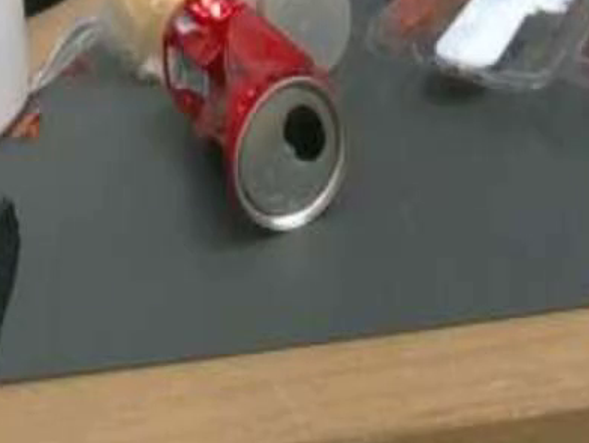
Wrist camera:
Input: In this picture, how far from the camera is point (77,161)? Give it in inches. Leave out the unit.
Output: 16.0
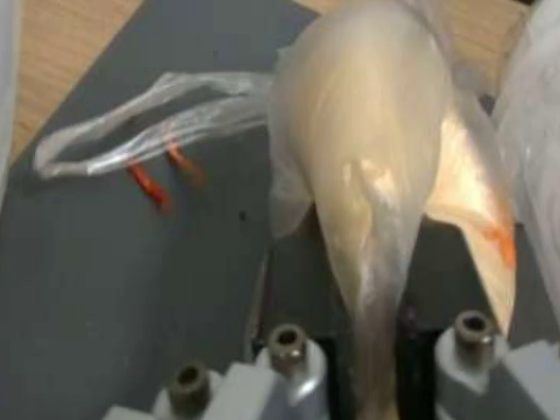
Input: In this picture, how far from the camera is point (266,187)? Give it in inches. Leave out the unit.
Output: 6.6
